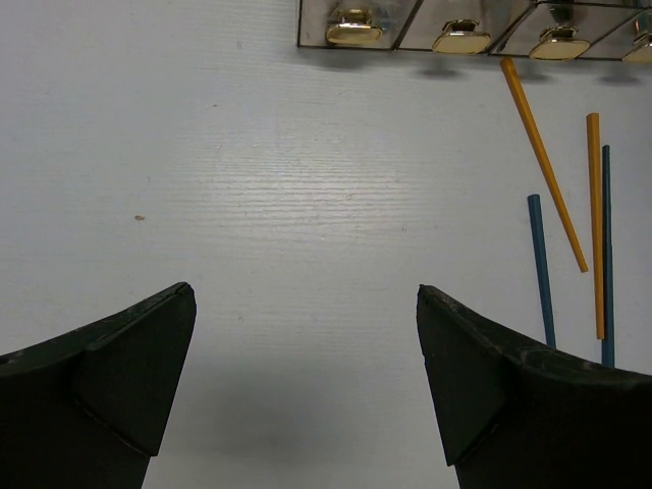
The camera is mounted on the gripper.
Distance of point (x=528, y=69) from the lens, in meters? 0.332 m
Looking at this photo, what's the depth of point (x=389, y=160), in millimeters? 315 mm
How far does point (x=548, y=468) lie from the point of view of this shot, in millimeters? 67 mm
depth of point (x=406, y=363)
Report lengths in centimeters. 30.7 cm
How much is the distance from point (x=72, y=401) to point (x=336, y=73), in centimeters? 29.7 cm
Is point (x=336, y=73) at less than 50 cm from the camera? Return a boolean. True
